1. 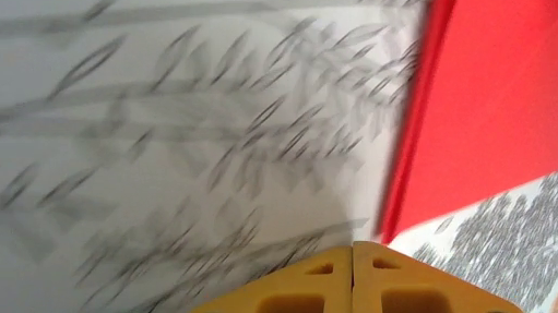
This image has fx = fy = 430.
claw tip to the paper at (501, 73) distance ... 0.057 meters.
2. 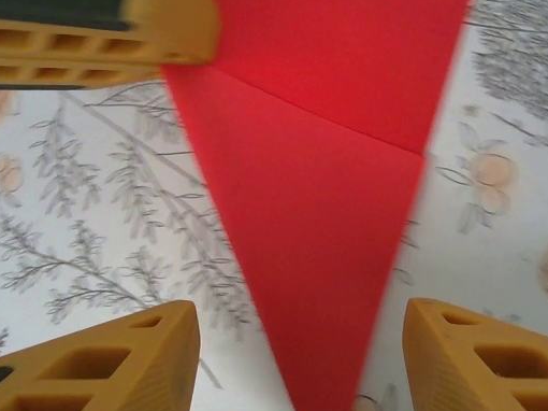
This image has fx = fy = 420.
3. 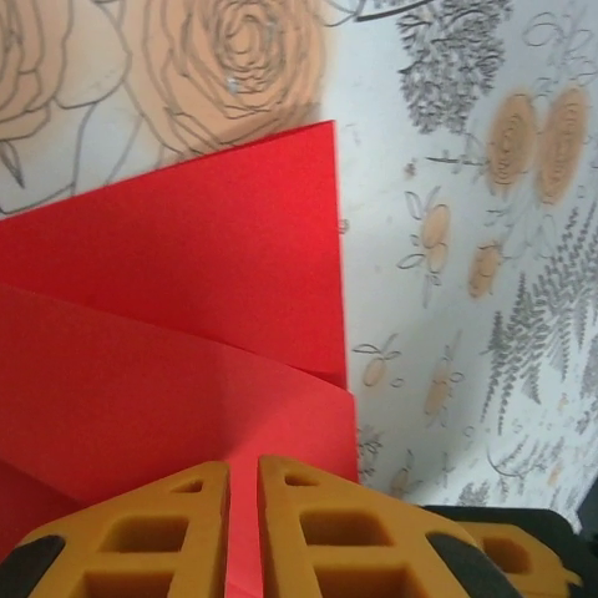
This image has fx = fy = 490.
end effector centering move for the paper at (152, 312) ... Left 0.015 meters; up 0.036 meters.
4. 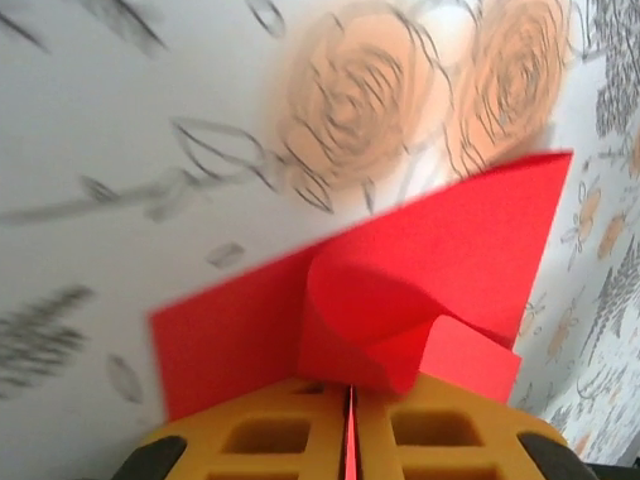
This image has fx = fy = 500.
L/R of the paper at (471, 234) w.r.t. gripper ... Right.
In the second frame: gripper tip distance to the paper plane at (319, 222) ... 0.047 meters.
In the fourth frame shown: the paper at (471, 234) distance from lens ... 0.102 meters.
